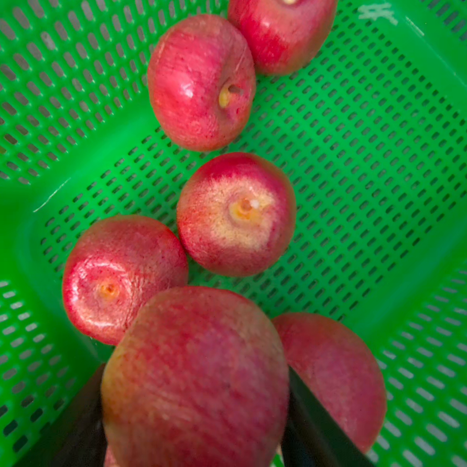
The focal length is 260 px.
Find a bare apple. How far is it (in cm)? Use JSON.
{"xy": [194, 340], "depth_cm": 6.7}
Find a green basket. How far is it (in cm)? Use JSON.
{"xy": [394, 202], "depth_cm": 17.5}
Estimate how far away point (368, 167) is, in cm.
17.7
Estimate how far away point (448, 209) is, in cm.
17.6
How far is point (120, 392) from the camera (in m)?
0.066
